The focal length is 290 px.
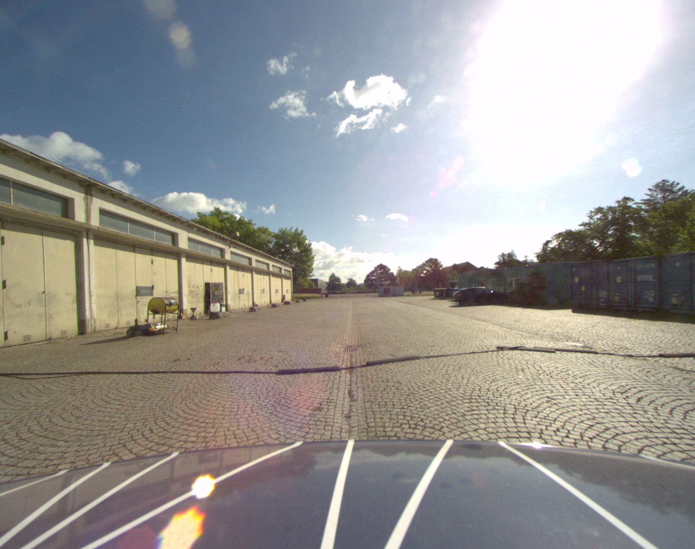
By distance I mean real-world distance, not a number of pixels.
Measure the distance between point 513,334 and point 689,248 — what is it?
136 ft

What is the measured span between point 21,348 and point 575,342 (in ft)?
53.3

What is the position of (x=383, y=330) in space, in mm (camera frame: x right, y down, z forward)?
(1453, 2322, 11732)

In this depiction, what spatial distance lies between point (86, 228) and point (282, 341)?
798cm

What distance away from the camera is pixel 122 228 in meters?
12.7

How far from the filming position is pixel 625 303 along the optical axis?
1412 centimetres

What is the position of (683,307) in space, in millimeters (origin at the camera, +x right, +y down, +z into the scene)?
(13714, 1360, 11646)

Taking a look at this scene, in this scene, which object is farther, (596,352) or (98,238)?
(98,238)

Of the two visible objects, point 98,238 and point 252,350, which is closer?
point 252,350

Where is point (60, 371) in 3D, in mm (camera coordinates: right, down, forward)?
(-6049, 2059, 6112)

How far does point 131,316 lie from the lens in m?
12.8

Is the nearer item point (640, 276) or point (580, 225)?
point (640, 276)

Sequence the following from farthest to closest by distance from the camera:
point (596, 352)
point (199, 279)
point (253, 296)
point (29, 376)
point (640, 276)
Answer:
1. point (253, 296)
2. point (199, 279)
3. point (640, 276)
4. point (596, 352)
5. point (29, 376)

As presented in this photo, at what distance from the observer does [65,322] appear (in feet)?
32.6

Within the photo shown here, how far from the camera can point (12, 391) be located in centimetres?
496

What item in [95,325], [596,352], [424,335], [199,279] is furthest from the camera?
[199,279]

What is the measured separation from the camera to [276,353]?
7.93 metres

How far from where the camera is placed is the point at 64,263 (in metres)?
10.1

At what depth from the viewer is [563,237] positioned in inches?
1793

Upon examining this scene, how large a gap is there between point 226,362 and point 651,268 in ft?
58.3

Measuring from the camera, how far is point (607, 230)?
1692 inches

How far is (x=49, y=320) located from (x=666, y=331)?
19.7 m

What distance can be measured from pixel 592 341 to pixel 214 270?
2078 cm
